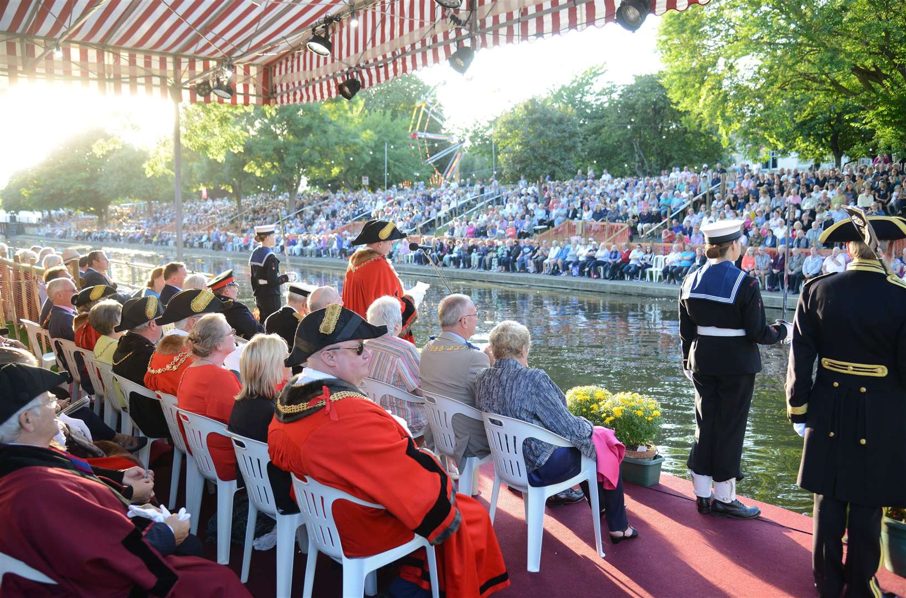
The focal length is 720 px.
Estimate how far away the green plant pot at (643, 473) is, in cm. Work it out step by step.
Edge pixels: (621, 470), (661, 470)
True size ≈ 26.7 cm
Size in pixels = 661 - 621 = 40 px
Depth = focal length * true size / size in pixels = 720 * 26.7 / 40 = 480.6 cm
